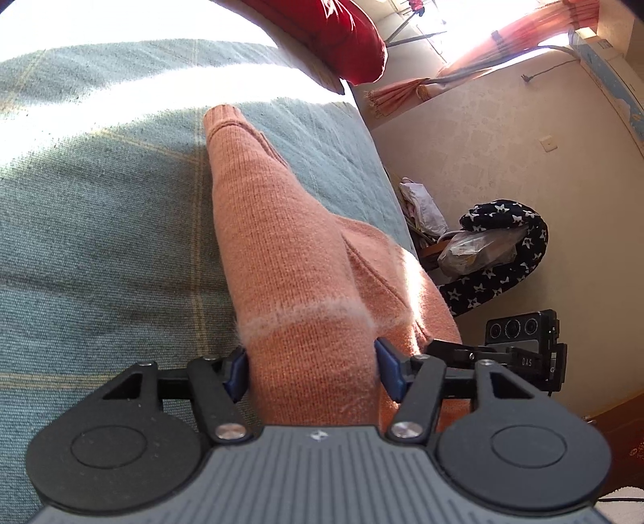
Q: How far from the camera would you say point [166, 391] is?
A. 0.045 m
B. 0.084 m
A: B
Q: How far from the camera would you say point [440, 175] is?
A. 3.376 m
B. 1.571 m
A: B
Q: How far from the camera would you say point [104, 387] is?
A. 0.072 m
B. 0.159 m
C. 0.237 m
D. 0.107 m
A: A
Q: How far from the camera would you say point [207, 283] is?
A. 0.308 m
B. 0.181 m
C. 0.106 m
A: B
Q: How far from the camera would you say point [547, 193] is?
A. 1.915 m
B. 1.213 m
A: B
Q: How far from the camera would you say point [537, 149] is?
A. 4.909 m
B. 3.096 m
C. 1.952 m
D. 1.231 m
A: D
